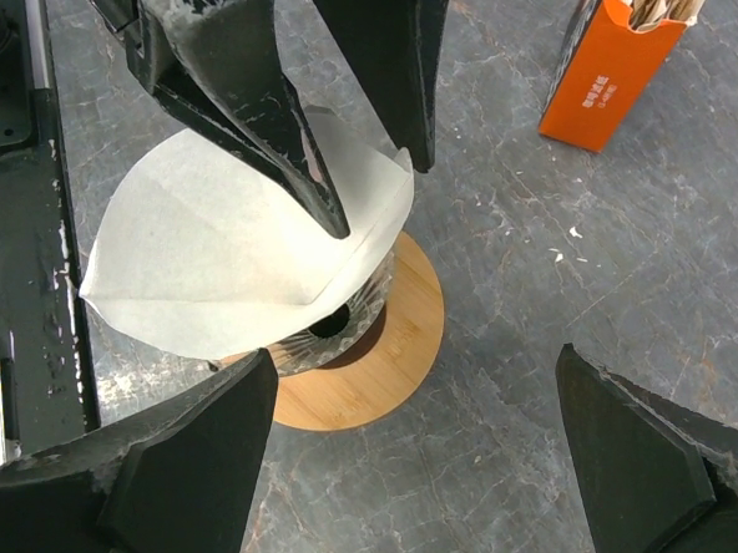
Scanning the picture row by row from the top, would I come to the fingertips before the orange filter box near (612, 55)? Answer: No.
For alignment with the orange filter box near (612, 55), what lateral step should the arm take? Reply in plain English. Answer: The sideways correction needed to align the end effector with the orange filter box near (612, 55) is 0.121 m to the right.
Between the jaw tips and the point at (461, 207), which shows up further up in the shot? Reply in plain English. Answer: In the shot, the point at (461, 207) appears further up.
